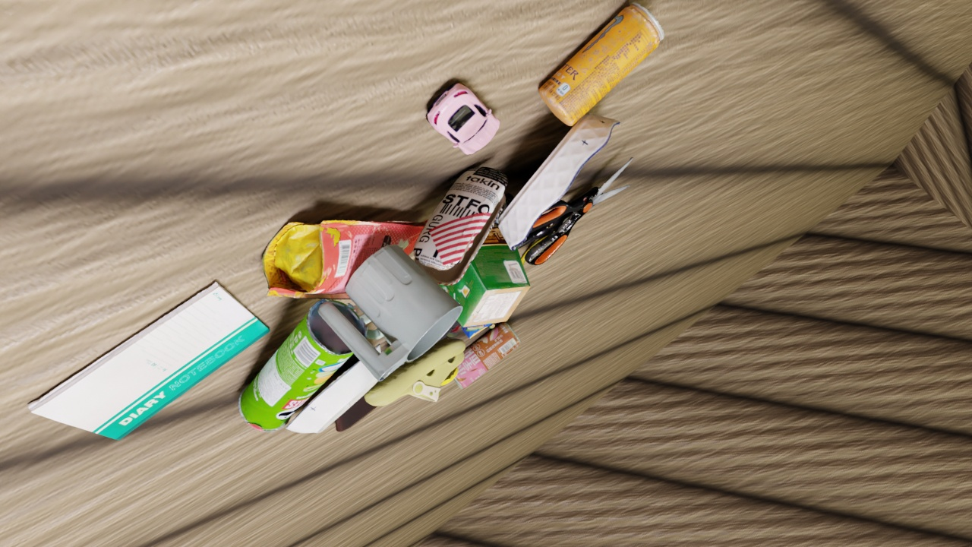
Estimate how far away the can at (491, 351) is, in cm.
134.0
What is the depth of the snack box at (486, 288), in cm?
96.1
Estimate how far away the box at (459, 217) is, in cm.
82.4
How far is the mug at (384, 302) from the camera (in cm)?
74.6
